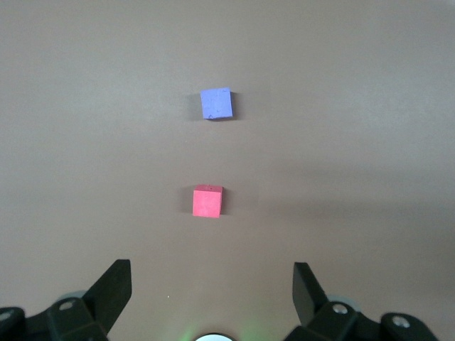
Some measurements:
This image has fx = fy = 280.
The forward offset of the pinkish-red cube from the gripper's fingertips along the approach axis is 17.5 inches.
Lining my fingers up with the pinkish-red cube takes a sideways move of 1.5 inches to the left.
